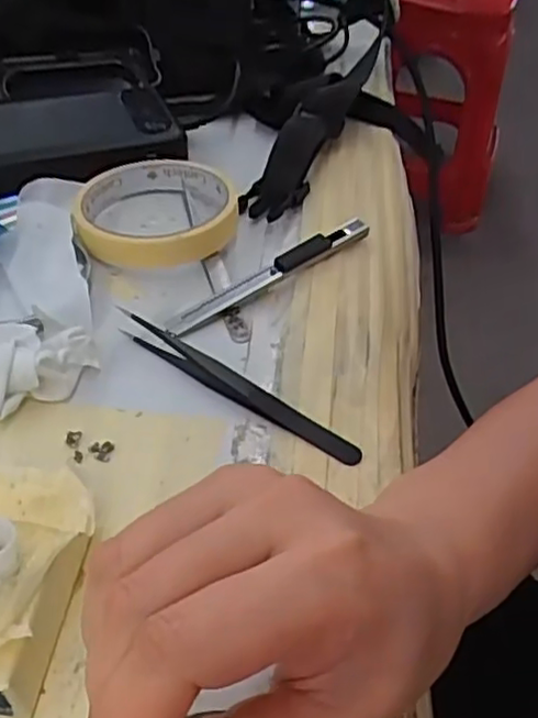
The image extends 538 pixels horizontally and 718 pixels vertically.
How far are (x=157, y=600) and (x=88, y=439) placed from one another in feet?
0.509

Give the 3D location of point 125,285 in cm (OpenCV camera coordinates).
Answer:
(-7.4, -3.6, 37.8)

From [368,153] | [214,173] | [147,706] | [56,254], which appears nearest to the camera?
[147,706]

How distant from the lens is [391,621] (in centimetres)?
15.7

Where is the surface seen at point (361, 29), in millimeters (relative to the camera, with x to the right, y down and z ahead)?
(70, -247, 594)

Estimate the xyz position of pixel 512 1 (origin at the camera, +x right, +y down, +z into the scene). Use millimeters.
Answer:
(517, -745, 1667)

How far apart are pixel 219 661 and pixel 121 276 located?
0.271 metres

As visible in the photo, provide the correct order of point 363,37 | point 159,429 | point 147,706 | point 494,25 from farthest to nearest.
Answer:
point 494,25 → point 363,37 → point 159,429 → point 147,706

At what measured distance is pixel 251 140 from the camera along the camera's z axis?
1.680 feet

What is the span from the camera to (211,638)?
14.0 cm

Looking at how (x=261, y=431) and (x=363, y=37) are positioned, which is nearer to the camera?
(x=261, y=431)

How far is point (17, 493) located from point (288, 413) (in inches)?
4.84

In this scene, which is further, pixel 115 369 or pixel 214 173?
pixel 214 173

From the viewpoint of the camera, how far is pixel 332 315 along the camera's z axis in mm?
362

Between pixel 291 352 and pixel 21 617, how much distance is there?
18.3cm

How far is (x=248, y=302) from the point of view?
0.370 metres

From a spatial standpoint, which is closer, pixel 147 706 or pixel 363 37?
pixel 147 706

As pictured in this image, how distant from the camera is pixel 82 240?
0.385 m

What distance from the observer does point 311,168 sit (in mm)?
446

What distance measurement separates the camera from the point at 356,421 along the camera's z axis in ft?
1.036

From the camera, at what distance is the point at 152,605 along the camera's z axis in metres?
0.151

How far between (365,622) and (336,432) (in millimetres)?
159

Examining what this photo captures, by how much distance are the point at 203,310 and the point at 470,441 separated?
0.467 feet
